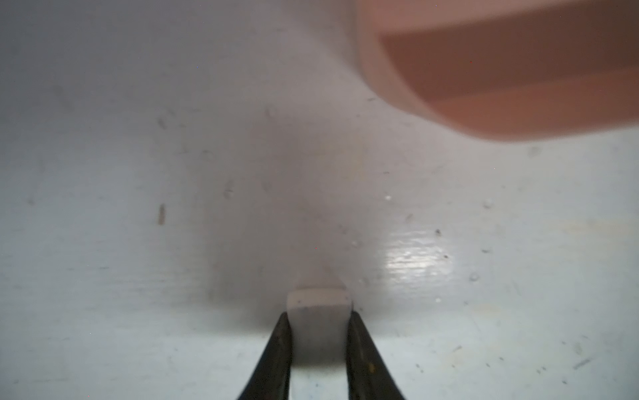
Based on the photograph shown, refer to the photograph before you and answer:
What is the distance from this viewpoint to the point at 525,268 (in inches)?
3.45

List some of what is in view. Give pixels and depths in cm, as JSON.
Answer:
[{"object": "salmon-pink storage box", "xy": [518, 87], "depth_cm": 7.0}, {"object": "white eraser", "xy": [318, 304], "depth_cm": 9.0}]

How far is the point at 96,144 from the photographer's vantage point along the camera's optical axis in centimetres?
8.1

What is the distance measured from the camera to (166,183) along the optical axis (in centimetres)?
8.4

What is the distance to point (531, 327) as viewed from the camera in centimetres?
9.5

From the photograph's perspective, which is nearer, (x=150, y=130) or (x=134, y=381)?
(x=150, y=130)

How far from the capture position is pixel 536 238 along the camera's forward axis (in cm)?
8.4

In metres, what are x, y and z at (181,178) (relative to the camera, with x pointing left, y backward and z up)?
(0.051, -0.083, 0.006)

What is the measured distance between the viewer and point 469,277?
9.0 centimetres

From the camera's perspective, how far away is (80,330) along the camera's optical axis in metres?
0.10

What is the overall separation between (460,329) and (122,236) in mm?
145

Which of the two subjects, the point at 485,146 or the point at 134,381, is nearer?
the point at 485,146

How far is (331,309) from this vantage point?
0.293ft

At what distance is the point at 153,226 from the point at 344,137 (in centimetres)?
8.1

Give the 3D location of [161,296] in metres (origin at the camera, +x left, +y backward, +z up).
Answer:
(0.067, -0.096, -0.040)

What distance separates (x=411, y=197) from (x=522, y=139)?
0.129 ft

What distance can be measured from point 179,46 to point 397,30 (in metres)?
0.07
